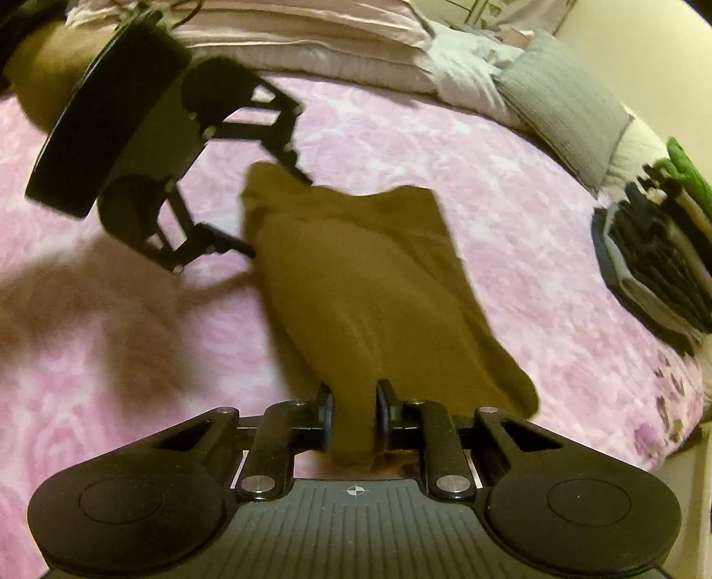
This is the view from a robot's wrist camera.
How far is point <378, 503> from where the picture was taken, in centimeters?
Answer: Close to 5.3 centimeters.
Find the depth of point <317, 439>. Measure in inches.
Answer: Depth: 3.5 inches.
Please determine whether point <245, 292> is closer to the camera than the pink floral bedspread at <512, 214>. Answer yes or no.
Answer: yes
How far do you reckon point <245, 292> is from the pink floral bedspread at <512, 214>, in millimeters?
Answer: 433 millimeters or so.
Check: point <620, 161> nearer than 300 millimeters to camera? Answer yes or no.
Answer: no
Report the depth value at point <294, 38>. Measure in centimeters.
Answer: 47.8 centimeters.
